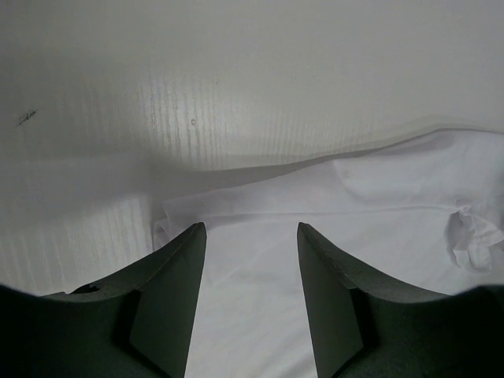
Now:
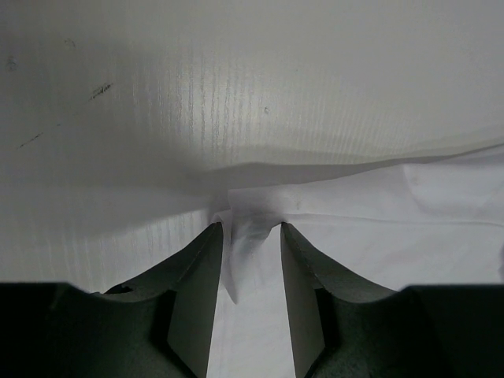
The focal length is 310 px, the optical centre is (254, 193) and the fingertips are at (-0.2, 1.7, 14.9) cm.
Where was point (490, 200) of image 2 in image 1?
[424, 185]
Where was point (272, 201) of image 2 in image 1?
[206, 206]
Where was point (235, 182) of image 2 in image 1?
[169, 191]
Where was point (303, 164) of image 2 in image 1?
[236, 168]
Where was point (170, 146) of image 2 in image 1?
[101, 163]
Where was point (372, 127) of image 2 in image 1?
[298, 128]
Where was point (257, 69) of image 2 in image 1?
[179, 85]
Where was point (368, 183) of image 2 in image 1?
[301, 180]
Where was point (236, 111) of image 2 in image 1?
[164, 125]
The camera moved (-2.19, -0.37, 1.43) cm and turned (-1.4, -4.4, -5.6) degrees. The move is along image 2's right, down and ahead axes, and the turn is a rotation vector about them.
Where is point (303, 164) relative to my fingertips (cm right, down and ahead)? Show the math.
Same point in image 1: (236, 168)
Lens distortion: small
Without the rotation = (236, 168) rotated by (1.4, 4.4, 5.6) degrees = (263, 160)
Shift in x = 263 - 303 = -40 px
Pixels from centre = 263 - 254 = 9 px
Depth = (focal length × move right - pixels from centre × move ahead) / shift = (310 × (-2.19) - 9 × 1.43) / (-40) = (-678.9 - 12.87) / (-40) = -691.77 / (-40) = 17.3 cm
Right of the camera = (x - centre x) × depth / focal length = (303 - 254) × 17.3 / 310 = 2.7 cm
Down from the camera = (y - centre y) × depth / focal length = (164 - 193) × 17.3 / 310 = -1.6 cm
From the fingertips = (right, down, depth) - fingertips = (2.7, -1.6, 17.3) - (-0.2, 1.7, 14.9) = (2.9, -3.3, 2.4) cm
Would closing now pinch that exact spot? no
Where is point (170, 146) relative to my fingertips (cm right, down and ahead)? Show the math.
Same point in image 1: (101, 163)
Lens distortion: small
Without the rotation = (101, 163) rotated by (1.4, 4.4, 5.6) degrees = (133, 143)
Shift in x = 133 - 170 = -37 px
Pixels from centre = 133 - 254 = -121 px
Depth = (focal length × move right - pixels from centre × move ahead) / shift = (310 × (-2.19) - (-121) × 1.43) / (-37) = (-678.9 - (-173.03)) / (-37) = -505.87 / (-37) = 13.7 cm
Right of the camera = (x - centre x) × depth / focal length = (170 - 254) × 13.7 / 310 = -3.7 cm
Down from the camera = (y - centre y) × depth / focal length = (146 - 193) × 13.7 / 310 = -2.1 cm
From the fingertips = (right, down, depth) - fingertips = (-3.7, -2.1, 13.7) - (-0.2, 1.7, 14.9) = (-3.5, -3.8, -1.2) cm
Would closing now pinch that exact spot? no
